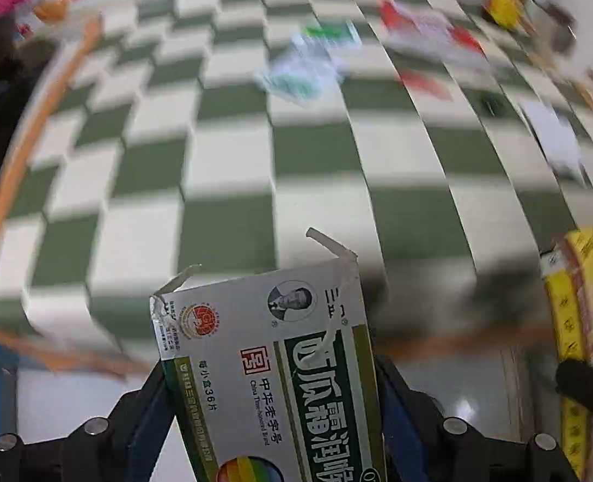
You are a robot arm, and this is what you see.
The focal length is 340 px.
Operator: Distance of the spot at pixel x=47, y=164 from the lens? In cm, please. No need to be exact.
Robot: 29 centimetres
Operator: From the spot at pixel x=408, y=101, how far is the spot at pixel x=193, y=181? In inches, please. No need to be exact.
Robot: 9 inches
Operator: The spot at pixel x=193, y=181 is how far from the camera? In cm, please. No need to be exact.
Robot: 26 centimetres
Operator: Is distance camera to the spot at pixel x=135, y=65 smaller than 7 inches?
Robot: Nope
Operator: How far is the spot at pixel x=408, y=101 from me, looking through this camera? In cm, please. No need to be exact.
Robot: 31 centimetres
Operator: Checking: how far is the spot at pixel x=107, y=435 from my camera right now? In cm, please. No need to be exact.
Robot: 6 centimetres
